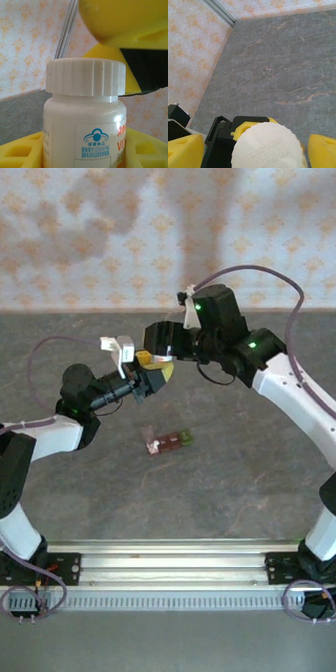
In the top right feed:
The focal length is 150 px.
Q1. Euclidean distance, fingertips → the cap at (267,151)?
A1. The gap is 1.2 centimetres.

